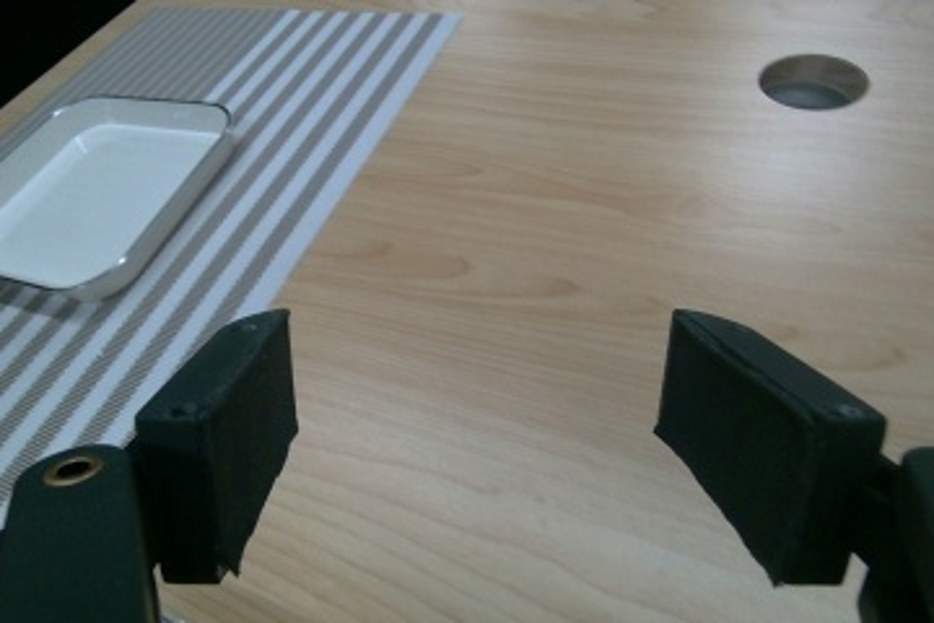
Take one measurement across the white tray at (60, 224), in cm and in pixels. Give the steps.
Real size: about 15.1 cm
Opposite edges: (3, 276), (197, 104)
Size in pixels = sqrt((197 - 3)^2 + (276 - 104)^2) = 259 px
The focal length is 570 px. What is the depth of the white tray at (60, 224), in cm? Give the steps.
Distance from the camera = focal length * real size / size in pixels = 570 * 15.1 / 259 = 33.2 cm
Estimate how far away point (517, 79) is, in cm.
34.0
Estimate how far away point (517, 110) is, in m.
0.322
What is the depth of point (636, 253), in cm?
24.9
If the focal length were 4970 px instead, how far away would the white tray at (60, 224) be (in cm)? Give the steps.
Distance from the camera = focal length * real size / size in pixels = 4970 * 15.1 / 259 = 289.8 cm
